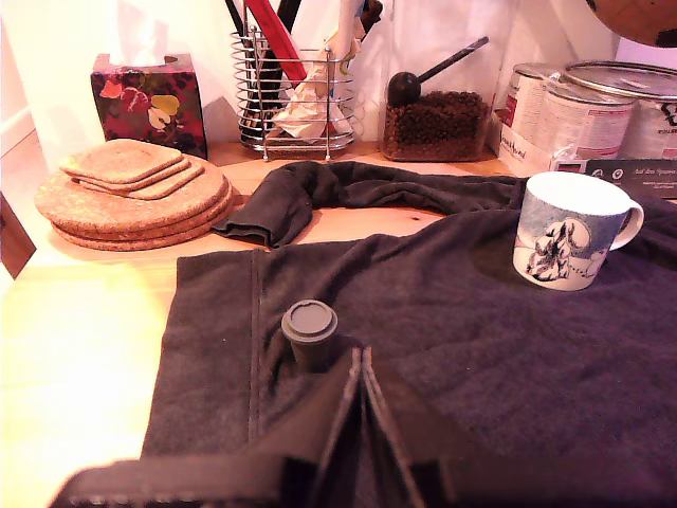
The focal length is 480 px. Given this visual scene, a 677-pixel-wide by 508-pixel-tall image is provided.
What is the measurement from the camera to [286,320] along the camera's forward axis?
31.2 cm

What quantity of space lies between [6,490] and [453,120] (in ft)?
1.986

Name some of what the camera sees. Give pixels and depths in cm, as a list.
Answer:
- coffee cup [570,229]: 38.9 cm
- table [90,349]: 34.5 cm
- tins [578,110]: 53.6 cm

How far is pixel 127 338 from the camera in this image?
1.166 ft

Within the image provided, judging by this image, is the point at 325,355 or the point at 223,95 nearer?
the point at 325,355

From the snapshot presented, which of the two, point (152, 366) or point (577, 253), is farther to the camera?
point (577, 253)

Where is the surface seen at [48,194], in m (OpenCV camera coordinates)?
(-0.287, -0.063, 0.470)

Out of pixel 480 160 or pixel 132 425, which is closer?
pixel 132 425

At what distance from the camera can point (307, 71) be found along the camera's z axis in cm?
61.0

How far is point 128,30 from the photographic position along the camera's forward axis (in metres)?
0.545

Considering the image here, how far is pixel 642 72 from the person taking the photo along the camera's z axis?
0.655m

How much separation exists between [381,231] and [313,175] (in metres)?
0.098

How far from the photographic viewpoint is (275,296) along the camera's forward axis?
0.388 metres

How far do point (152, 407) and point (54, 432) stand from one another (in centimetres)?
5.6

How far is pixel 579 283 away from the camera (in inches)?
16.54

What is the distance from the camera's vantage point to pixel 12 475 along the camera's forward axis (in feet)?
0.856

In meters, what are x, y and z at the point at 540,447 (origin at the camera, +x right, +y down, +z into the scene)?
(0.118, 0.112, 0.285)

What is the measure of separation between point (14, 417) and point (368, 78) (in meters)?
0.580
